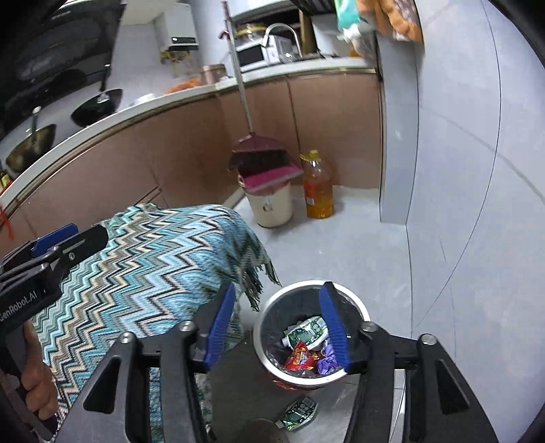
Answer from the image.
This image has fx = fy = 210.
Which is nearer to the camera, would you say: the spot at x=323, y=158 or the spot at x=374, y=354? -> The spot at x=374, y=354
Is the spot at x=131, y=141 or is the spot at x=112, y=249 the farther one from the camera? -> The spot at x=131, y=141
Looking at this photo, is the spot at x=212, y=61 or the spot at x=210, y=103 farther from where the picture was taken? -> The spot at x=212, y=61
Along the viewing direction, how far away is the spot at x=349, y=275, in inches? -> 31.2 in
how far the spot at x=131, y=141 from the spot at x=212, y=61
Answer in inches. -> 52.3 in
